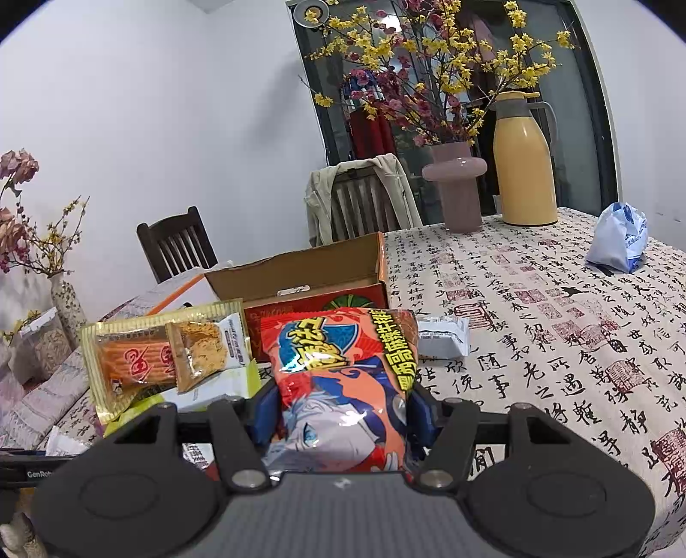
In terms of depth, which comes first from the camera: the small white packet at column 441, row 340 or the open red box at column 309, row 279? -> the small white packet
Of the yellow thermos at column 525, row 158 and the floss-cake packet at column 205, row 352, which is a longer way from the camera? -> the yellow thermos
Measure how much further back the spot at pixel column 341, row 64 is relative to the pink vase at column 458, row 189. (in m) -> ~1.043 m
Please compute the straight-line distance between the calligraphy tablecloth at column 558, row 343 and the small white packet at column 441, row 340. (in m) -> ~0.116 m
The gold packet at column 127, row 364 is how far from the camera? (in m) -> ~0.237 m
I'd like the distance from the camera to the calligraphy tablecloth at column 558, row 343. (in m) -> ~0.245 m
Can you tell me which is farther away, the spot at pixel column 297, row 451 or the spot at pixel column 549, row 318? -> the spot at pixel column 549, row 318
